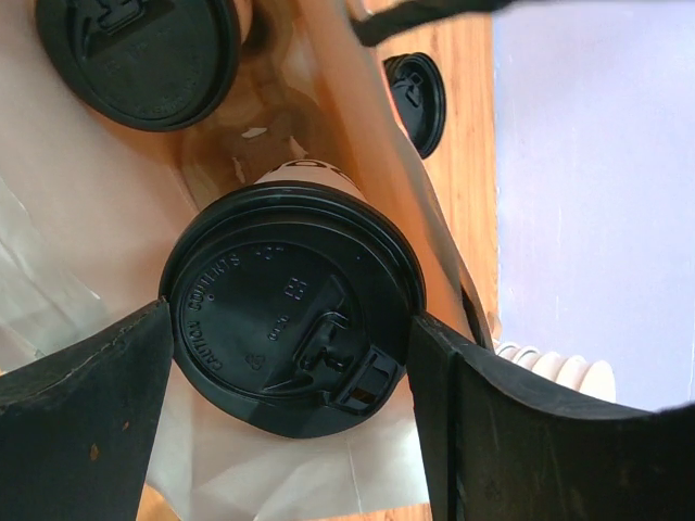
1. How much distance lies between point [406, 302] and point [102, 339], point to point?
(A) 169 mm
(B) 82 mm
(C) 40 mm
(B) 82 mm
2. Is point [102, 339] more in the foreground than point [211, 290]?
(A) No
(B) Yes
(B) Yes
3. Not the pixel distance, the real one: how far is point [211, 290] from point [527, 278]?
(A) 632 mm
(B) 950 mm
(A) 632 mm
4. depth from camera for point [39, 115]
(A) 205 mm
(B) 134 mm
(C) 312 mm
(A) 205 mm
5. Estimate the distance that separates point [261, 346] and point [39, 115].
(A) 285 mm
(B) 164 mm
(B) 164 mm
